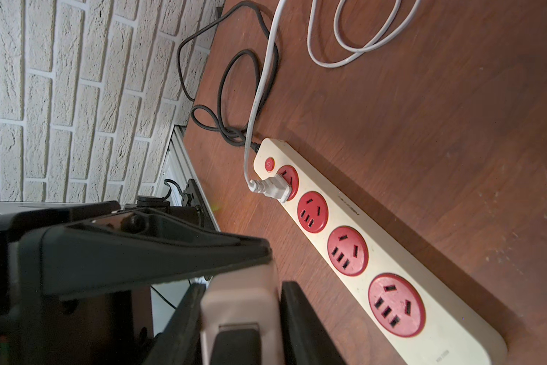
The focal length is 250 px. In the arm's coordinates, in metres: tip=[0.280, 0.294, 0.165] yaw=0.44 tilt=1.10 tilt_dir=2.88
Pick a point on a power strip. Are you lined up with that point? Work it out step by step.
Power strip: at (344, 204)
Spot straight below the gripper: (426, 251)
Error right in the image ≈ -0.053 m
Error up in the image ≈ 0.031 m
Image right, in the arm's axes = (cos(yaw), sin(yaw)) = (cos(0.44), sin(0.44)) = (0.905, 0.426)
Image up, in the arm's axes = (-sin(yaw), cos(yaw)) = (-0.426, 0.905)
Move = error right × image right + error up × image up = -0.053 × (0.905, 0.426) + 0.031 × (-0.426, 0.905) = (-0.061, 0.005) m
Goal = tip + move = (0.280, 0.294) + (-0.061, 0.005) = (0.219, 0.299) m
Length of the move = √((-0.061)² + 0.005²) = 0.061 m
Lined up (within 0.02 m)? 0.061 ≥ 0.02, so no
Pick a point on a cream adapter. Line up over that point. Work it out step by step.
Cream adapter: at (234, 322)
Spot straight below the gripper: (426, 251)
Error right in the image ≈ 0.021 m, after correcting for the viewing angle (in raw pixels, the point is left of the landing spot)
Error up in the image ≈ 0.005 m, after correcting for the viewing angle (in raw pixels, the point is below the landing spot)
Image right, in the arm's axes = (cos(yaw), sin(yaw)) = (cos(0.44), sin(0.44)) = (0.905, 0.426)
Image up, in the arm's axes = (-sin(yaw), cos(yaw)) = (-0.426, 0.905)
Move = error right × image right + error up × image up = 0.021 × (0.905, 0.426) + 0.005 × (-0.426, 0.905) = (0.017, 0.013) m
Goal = tip + move = (0.280, 0.294) + (0.017, 0.013) = (0.297, 0.307) m
Length of the move = √(0.017² + 0.013²) = 0.021 m
Lined up to begin with (within 0.02 m)? 0.021 ≥ 0.02, so no
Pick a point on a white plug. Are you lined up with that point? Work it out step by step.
White plug: at (274, 187)
Spot straight below the gripper: (426, 251)
Error right in the image ≈ -0.118 m
Error up in the image ≈ 0.046 m
Image right, in the arm's axes = (cos(yaw), sin(yaw)) = (cos(0.44), sin(0.44)) = (0.905, 0.426)
Image up, in the arm's axes = (-sin(yaw), cos(yaw)) = (-0.426, 0.905)
Move = error right × image right + error up × image up = -0.118 × (0.905, 0.426) + 0.046 × (-0.426, 0.905) = (-0.126, -0.009) m
Goal = tip + move = (0.280, 0.294) + (-0.126, -0.009) = (0.154, 0.285) m
Length of the move = √((-0.126)² + (-0.009)²) = 0.126 m
Lined up (within 0.02 m)? 0.126 ≥ 0.02, so no
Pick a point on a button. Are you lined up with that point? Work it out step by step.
Button: at (269, 163)
Spot straight below the gripper: (426, 251)
Error right in the image ≈ -0.149 m
Error up in the image ≈ 0.073 m
Image right, in the arm's axes = (cos(yaw), sin(yaw)) = (cos(0.44), sin(0.44)) = (0.905, 0.426)
Image up, in the arm's axes = (-sin(yaw), cos(yaw)) = (-0.426, 0.905)
Move = error right × image right + error up × image up = -0.149 × (0.905, 0.426) + 0.073 × (-0.426, 0.905) = (-0.166, 0.003) m
Goal = tip + move = (0.280, 0.294) + (-0.166, 0.003) = (0.114, 0.297) m
Length of the move = √((-0.166)² + 0.003²) = 0.166 m
Lined up (within 0.02 m)? 0.166 ≥ 0.02, so no
